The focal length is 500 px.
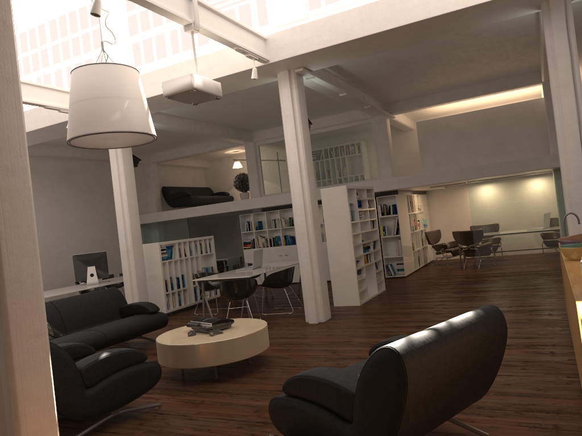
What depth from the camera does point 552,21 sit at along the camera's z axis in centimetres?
781

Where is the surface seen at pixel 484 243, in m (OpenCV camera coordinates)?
(5.36, 0.70, 13.97)

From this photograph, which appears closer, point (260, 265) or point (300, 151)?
point (300, 151)

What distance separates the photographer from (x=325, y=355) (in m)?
7.43

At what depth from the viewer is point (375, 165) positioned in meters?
15.9

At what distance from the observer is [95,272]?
1401 centimetres

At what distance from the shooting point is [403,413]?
3220 mm

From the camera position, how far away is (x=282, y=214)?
1704 centimetres

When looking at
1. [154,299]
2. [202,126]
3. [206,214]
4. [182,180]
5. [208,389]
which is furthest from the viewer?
[182,180]

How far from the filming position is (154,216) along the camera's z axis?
18.7 metres

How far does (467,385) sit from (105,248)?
16.1 m

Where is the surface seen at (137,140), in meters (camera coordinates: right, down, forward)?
(-2.53, -1.28, 8.29)

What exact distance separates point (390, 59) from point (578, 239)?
654 centimetres

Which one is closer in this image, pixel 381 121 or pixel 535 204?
pixel 535 204

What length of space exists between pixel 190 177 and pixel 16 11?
10354 mm

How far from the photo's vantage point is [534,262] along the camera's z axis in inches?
529

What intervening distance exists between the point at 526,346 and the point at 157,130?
12.2m

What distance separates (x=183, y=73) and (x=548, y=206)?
386 inches

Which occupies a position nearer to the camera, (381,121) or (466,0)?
(466,0)

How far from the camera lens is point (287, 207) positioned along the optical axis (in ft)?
56.5

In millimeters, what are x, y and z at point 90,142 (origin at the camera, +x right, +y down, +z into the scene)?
(-3201, -1200, 8030)

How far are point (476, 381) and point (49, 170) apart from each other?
15.5 m

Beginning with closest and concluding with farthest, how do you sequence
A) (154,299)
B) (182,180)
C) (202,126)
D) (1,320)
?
1. (1,320)
2. (154,299)
3. (202,126)
4. (182,180)
